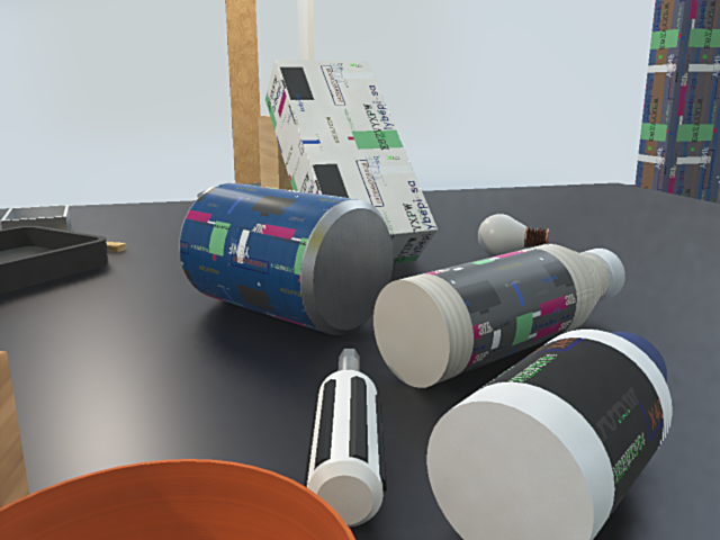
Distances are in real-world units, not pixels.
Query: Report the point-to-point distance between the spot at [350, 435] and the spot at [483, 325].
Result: 10.0 centimetres
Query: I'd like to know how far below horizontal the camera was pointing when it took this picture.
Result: 15°
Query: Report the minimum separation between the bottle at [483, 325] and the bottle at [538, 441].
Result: 3.8 centimetres
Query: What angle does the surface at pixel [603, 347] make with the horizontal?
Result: 10°
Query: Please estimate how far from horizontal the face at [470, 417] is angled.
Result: 90°
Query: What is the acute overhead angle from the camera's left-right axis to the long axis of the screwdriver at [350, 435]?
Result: 90°
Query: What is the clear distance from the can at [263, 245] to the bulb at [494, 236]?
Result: 15.4 centimetres
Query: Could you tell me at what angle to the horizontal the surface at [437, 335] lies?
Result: 90°
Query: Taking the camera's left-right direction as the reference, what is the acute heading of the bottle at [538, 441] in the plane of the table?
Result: 50°
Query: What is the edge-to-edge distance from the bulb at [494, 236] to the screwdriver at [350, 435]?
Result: 24.2 centimetres
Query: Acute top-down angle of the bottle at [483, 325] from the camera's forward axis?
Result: 51°
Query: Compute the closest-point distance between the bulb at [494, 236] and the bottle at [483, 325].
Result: 10.8 centimetres
